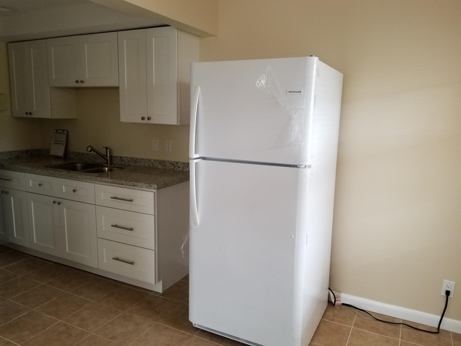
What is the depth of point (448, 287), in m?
2.337
